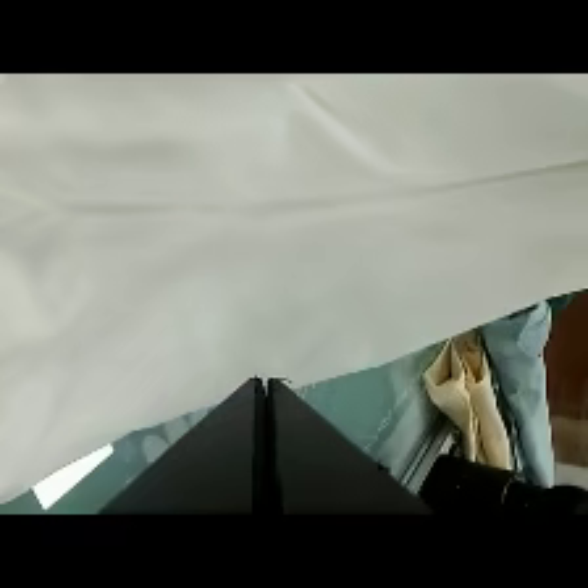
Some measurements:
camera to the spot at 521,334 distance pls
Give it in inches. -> 23.7 in
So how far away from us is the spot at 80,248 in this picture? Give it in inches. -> 11.0 in
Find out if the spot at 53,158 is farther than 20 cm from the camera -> yes
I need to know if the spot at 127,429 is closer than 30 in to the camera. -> yes
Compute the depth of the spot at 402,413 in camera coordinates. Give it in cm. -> 56.5 cm
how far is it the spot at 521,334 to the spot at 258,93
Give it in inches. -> 14.7 in
